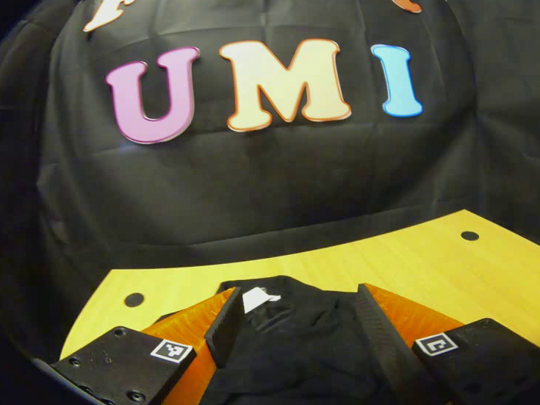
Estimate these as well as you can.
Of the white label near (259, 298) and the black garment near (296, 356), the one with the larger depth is the white label.
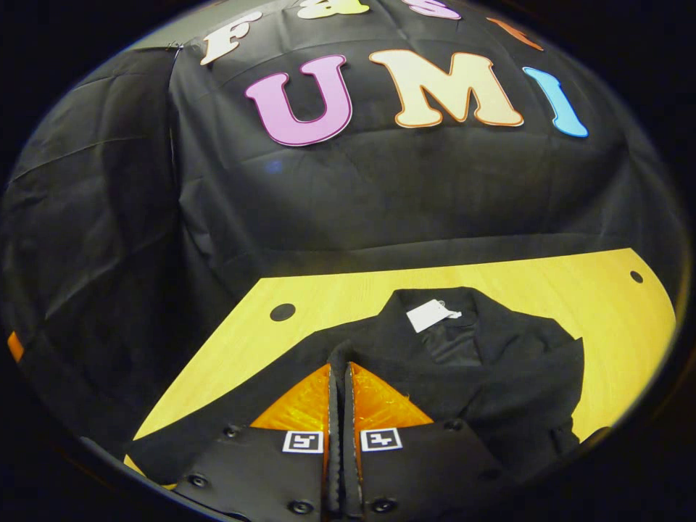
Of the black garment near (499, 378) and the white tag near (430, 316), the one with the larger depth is the white tag.
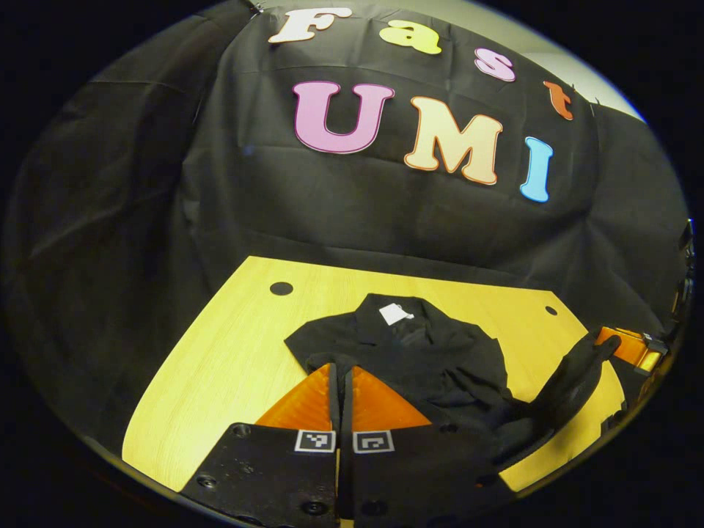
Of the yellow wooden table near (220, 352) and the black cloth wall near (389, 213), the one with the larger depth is the black cloth wall.
